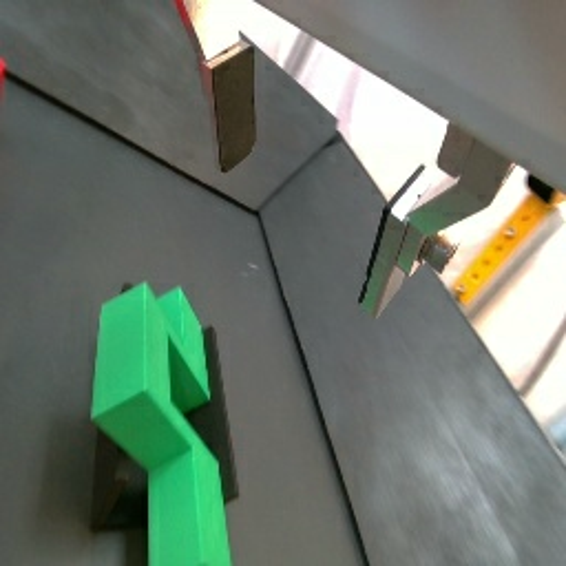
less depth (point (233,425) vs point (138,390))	point (138,390)
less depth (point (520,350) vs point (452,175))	point (452,175)
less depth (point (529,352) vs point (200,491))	point (200,491)
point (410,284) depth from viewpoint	0.462m
